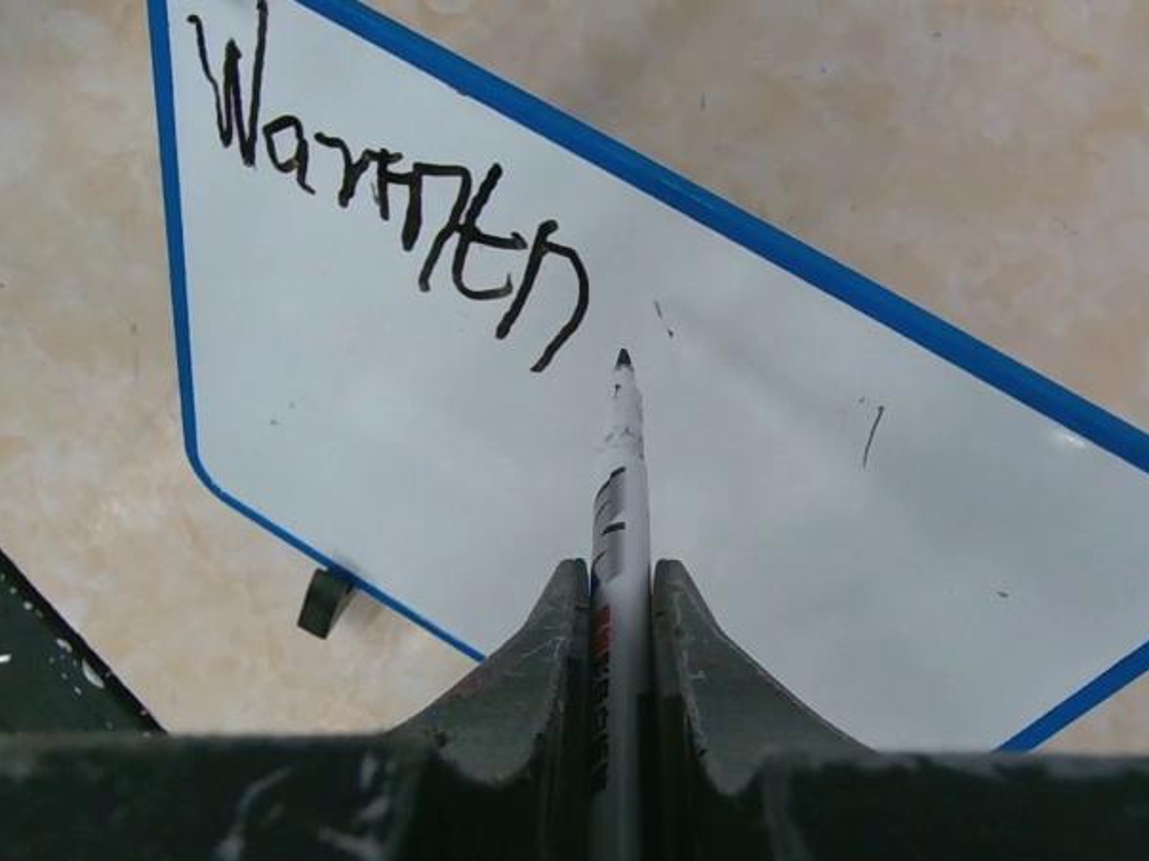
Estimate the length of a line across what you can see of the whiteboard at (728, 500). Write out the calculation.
Real size ≈ 30.5 cm
Opposite edges: (164, 192), (1097, 701)
Size in pixels = √((1097 - 164)² + (701 - 192)²) = 1063 px
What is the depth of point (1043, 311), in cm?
35.9
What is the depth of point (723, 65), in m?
0.373
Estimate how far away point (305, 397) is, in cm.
27.4
